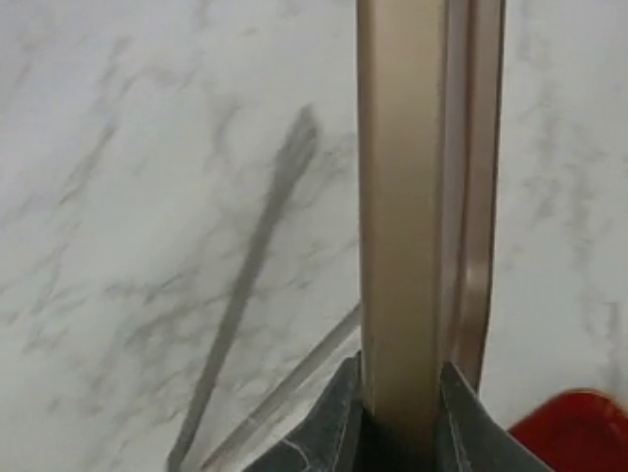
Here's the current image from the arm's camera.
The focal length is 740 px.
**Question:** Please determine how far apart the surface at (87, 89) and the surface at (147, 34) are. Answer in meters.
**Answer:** 0.071 meters.

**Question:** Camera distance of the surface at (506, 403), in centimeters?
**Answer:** 42.8 centimeters.

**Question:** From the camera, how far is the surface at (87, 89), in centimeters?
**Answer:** 64.4 centimeters.

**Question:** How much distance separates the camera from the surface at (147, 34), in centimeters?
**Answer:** 66.4 centimeters.

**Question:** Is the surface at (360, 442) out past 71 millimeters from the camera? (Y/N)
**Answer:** Y.

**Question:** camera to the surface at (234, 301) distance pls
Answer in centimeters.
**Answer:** 50.6 centimeters.

